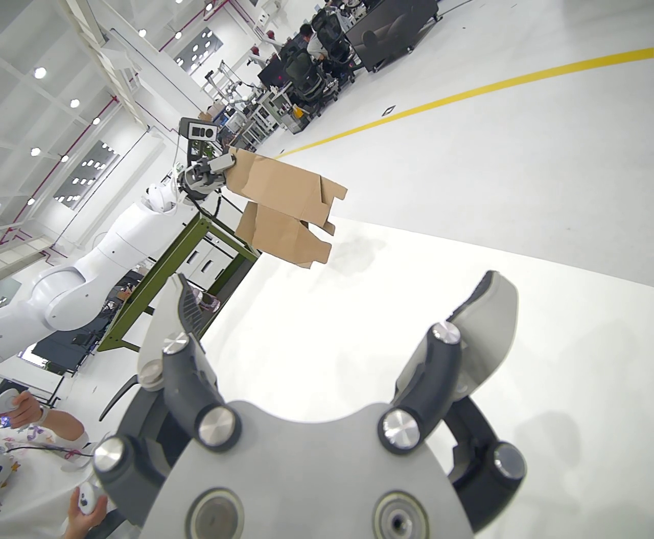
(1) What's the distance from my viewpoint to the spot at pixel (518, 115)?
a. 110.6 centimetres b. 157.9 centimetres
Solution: a.
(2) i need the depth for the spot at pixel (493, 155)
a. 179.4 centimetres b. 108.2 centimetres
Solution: b.
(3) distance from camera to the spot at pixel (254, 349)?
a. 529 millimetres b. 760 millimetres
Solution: a.
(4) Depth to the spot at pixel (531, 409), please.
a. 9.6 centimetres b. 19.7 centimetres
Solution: b.
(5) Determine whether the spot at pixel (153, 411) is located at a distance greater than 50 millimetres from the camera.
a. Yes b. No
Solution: a.
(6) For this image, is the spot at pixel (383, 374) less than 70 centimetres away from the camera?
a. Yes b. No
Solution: a.
